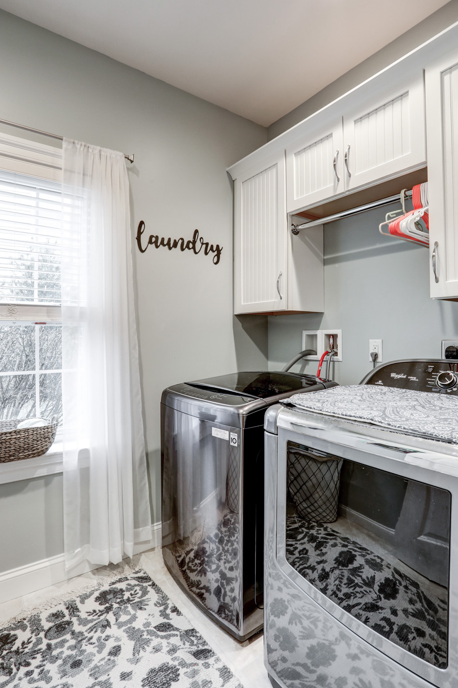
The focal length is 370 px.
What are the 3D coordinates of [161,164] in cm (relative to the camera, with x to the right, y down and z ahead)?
(-39, -105, 212)

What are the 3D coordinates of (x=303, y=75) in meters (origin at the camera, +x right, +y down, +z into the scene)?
(0.42, -1.50, 2.04)

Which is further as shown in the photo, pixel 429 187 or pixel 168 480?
pixel 168 480

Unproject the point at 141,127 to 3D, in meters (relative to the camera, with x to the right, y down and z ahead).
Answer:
(-0.49, -1.22, 2.04)

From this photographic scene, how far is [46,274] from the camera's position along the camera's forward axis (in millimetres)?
1817

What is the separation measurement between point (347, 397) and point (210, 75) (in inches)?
76.5

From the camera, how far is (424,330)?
1.71 metres

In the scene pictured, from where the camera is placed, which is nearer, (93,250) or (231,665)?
(231,665)

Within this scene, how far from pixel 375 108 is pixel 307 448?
4.81 ft

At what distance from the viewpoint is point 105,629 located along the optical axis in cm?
149

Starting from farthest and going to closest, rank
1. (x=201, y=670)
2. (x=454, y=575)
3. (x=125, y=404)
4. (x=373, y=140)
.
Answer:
(x=125, y=404) > (x=373, y=140) > (x=201, y=670) > (x=454, y=575)

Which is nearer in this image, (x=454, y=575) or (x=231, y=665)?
(x=454, y=575)

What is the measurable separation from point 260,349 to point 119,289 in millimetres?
1118

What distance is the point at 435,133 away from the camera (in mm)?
1366

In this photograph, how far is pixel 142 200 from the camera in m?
2.05

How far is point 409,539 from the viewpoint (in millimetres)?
828

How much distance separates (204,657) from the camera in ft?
4.52

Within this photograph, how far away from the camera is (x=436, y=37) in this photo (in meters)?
1.32

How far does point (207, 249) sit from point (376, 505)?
1.80 m

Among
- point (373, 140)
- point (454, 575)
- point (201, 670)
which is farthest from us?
point (373, 140)

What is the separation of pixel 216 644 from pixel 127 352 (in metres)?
1.30

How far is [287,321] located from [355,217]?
2.56ft

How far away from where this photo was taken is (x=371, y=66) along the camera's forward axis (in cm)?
190
